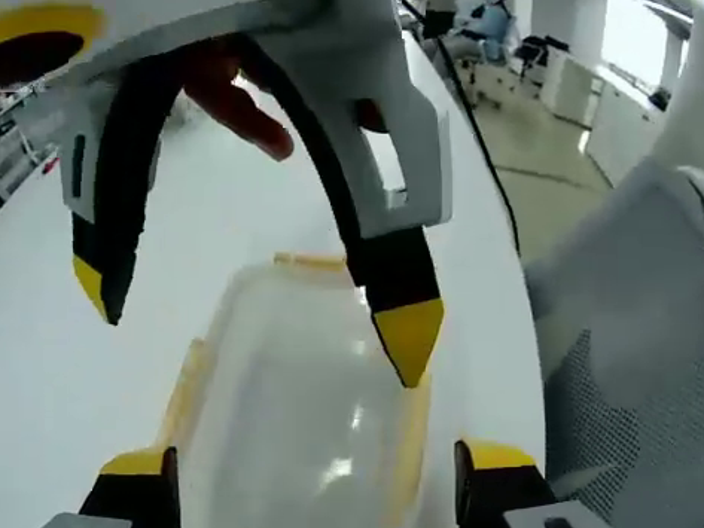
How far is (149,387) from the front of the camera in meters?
0.192

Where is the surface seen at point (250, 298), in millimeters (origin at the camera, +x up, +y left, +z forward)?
(-27, 82, 246)

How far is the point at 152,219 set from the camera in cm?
32.2

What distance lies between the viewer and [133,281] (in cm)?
26.0

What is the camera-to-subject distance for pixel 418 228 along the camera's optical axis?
82 mm

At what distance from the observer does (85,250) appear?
0.288ft

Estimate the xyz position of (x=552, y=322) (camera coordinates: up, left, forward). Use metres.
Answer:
(-0.045, -0.181, 0.238)

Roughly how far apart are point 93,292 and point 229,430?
0.431 ft

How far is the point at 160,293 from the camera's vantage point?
249 mm

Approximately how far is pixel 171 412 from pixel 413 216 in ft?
0.689

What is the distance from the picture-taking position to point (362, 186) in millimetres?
76

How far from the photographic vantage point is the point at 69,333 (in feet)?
0.715

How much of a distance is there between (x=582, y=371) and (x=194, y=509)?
0.306 meters

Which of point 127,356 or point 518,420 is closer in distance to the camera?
point 518,420

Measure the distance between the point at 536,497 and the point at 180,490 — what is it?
20.5 cm

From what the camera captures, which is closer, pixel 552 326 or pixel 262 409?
pixel 262 409

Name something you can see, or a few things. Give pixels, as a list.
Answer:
- white table [24, 375]
- grey mesh chair [664, 390]
- clear plastic food container [304, 449]
- black cable [481, 140]

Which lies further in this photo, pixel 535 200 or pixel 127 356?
pixel 535 200
